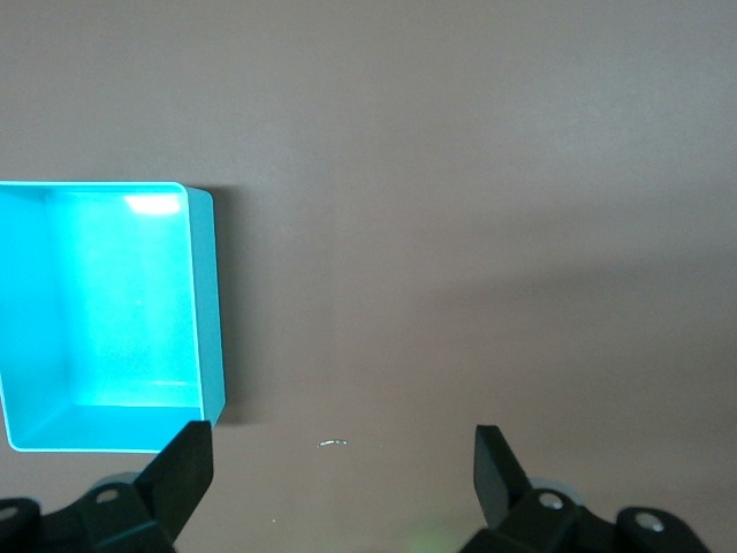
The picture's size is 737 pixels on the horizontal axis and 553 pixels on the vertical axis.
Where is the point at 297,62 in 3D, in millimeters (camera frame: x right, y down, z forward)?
(-90, -264, 536)

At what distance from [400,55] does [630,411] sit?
22.54 inches

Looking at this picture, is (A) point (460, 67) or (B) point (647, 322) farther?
(B) point (647, 322)

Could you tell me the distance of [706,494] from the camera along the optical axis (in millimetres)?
655

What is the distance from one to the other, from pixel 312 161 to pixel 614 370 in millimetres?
497

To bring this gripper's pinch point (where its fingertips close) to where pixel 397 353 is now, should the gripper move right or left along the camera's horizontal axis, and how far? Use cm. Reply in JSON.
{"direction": "right", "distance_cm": 4.6}

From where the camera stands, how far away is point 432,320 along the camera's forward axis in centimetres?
60.2

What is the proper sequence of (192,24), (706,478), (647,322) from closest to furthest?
(192,24)
(647,322)
(706,478)

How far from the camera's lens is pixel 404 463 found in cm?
64.7

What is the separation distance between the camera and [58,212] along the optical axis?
22.83 inches

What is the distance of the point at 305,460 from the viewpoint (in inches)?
25.48

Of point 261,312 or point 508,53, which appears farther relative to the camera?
point 261,312

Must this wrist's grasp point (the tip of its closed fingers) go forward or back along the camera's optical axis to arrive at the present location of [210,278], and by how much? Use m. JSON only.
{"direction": "forward", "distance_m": 0.401}

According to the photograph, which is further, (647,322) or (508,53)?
(647,322)

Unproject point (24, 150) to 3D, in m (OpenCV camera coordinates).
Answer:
(-0.440, -0.166, 0.560)

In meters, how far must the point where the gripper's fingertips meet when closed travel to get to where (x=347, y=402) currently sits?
0.477

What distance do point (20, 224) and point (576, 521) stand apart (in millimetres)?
674

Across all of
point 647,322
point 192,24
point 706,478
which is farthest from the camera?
point 706,478

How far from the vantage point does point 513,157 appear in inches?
21.95

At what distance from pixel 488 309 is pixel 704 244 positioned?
29.2 cm

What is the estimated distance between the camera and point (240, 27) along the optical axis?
52.8 cm

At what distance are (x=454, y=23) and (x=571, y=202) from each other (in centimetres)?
26.2

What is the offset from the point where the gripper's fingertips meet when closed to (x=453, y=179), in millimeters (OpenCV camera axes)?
(113, -191, 399)

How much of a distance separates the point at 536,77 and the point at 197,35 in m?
0.411

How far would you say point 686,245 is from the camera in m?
0.579

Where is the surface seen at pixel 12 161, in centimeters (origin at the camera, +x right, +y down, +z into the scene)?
(-45.8, -15.2, 56.3)

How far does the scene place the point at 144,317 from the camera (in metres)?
0.607
